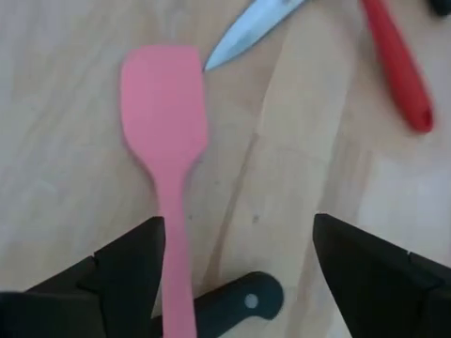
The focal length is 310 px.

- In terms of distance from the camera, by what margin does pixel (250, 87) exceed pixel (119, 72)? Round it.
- Around 2 cm.
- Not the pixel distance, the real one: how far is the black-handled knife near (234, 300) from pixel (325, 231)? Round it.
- Around 5 cm.
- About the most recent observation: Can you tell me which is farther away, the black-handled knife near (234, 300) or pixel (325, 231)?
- The black-handled knife near (234, 300).
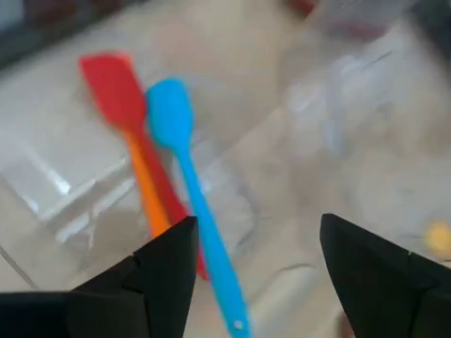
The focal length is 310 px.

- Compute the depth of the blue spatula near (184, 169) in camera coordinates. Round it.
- Around 23 cm.
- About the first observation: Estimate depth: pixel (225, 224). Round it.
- Around 15 cm.
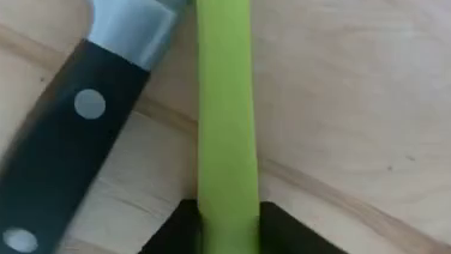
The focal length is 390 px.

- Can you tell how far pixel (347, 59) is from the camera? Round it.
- Around 8 cm.
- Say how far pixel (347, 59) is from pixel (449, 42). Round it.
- Around 2 cm.
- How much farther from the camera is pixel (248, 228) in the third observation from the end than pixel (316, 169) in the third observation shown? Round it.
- 6 cm.
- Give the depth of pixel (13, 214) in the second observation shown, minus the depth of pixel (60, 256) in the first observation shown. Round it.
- 10 cm.
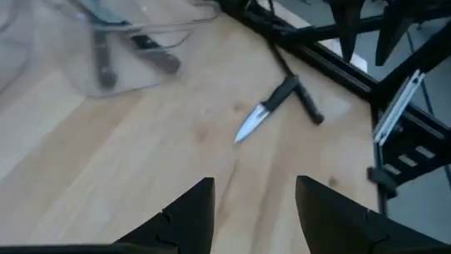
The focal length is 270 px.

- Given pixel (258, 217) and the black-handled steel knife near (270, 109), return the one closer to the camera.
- Pixel (258, 217).
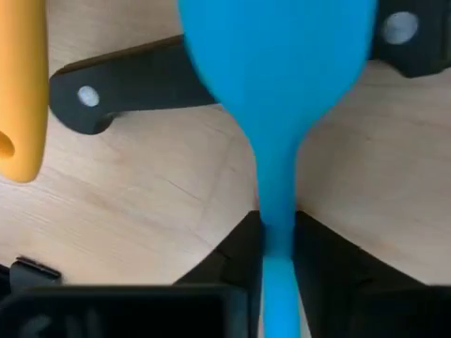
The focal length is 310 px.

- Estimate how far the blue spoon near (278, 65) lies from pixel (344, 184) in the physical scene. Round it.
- Around 4 cm.
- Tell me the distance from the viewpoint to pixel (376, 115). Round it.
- Around 7 cm.
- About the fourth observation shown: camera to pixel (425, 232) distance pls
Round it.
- Around 164 cm.
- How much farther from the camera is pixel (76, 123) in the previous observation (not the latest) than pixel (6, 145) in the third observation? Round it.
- 21 cm.
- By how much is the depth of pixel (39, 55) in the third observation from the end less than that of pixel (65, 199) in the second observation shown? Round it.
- 17 cm.
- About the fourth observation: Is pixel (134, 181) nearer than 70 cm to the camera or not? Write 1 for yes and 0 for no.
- 1
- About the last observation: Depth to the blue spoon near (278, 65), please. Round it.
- Around 7 cm.
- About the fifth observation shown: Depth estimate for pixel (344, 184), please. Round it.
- Around 8 cm.
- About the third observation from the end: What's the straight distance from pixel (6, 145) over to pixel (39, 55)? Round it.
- Around 2 cm.
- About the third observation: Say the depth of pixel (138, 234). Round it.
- Around 9 cm.
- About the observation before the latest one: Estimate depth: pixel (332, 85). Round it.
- Around 55 cm.
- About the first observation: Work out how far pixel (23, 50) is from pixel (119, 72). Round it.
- Around 4 cm.
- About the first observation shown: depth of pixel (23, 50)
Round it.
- Around 13 cm.
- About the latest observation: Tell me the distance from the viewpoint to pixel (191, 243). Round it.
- Around 11 cm.
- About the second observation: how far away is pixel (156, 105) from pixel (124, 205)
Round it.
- Around 9 cm.
